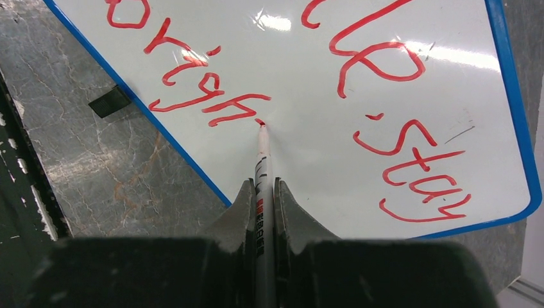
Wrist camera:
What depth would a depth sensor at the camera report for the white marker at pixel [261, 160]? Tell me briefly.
Maybe 15.9cm.
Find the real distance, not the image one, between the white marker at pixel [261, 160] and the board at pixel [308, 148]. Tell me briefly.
Close to 4.6cm.
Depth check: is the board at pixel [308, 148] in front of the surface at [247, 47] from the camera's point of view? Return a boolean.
false
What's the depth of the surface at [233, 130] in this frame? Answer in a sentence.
Its depth is about 19.5cm.
